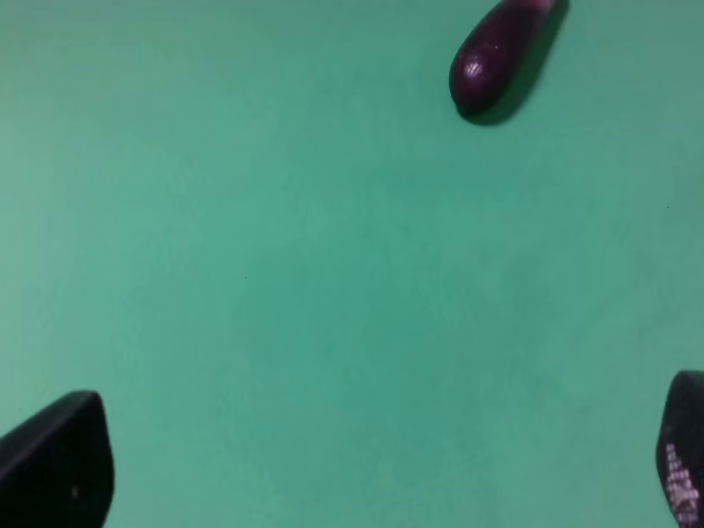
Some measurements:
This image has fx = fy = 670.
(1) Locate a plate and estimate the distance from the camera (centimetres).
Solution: No plate in view, so I can't say.
(2) Give the pixel coordinates of the eggplant.
Solution: (x=495, y=56)
